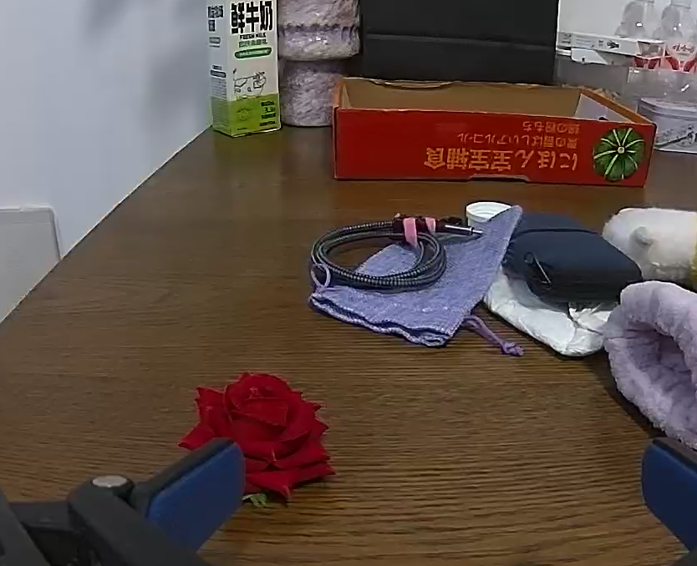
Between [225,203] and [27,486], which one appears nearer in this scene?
[27,486]

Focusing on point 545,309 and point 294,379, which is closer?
point 294,379

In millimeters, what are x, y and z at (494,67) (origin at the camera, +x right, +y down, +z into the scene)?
(185, -285, 768)

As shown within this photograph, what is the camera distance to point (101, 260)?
0.45 meters

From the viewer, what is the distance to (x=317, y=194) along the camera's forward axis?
0.57m

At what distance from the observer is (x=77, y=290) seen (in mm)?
403

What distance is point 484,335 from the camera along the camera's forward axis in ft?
1.11

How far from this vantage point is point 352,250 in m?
0.45

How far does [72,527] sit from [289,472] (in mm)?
152

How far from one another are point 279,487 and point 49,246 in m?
0.99

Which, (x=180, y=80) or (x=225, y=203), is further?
(x=180, y=80)

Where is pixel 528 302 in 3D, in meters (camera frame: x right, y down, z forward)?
(0.105, 0.011, 0.354)

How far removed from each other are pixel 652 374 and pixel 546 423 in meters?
0.06

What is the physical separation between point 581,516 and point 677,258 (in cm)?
22.0

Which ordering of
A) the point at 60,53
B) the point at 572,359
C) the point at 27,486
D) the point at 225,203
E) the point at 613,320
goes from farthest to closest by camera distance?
the point at 60,53 > the point at 225,203 > the point at 572,359 > the point at 613,320 > the point at 27,486

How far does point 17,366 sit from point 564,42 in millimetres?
741

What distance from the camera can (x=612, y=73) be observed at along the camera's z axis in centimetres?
76.1

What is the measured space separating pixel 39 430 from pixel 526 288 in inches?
11.25

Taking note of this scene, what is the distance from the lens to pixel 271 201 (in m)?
0.55

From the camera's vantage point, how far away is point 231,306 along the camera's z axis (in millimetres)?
380

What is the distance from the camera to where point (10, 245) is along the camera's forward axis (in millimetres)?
1060

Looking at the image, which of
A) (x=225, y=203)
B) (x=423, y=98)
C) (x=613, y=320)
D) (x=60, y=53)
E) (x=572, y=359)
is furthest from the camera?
(x=60, y=53)

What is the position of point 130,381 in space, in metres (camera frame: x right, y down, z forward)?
(-0.115, 0.050, 0.309)
